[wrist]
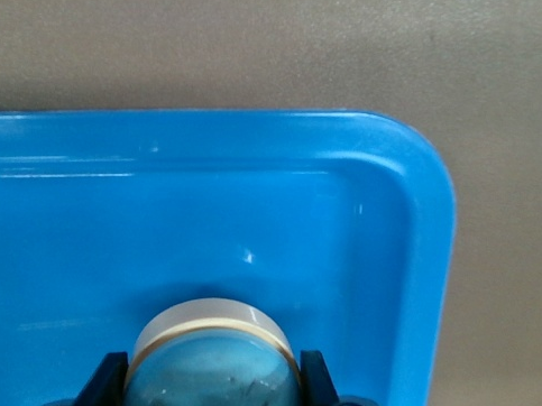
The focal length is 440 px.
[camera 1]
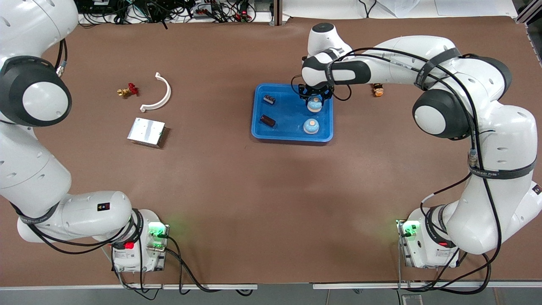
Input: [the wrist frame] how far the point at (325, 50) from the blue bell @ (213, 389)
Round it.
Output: 12 centimetres
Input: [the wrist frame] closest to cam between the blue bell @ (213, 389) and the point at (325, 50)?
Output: the blue bell @ (213, 389)
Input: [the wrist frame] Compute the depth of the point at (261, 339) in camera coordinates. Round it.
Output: 14 centimetres
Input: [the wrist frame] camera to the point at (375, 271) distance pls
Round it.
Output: 16 centimetres
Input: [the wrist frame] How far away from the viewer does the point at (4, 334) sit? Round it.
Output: 17 centimetres
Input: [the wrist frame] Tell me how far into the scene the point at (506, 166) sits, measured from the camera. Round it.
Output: 17 centimetres
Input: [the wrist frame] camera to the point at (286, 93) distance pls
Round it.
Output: 16 centimetres
